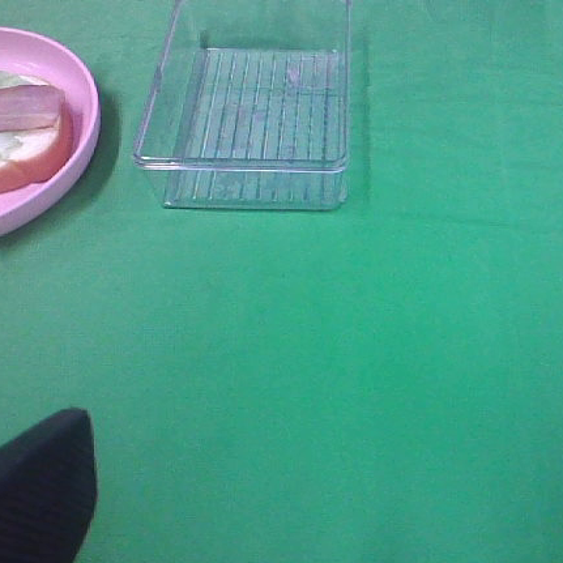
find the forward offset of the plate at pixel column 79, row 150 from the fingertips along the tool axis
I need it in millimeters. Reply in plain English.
Approx. 328 mm.
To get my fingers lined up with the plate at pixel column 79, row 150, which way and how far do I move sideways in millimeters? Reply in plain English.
Around 162 mm to the left.
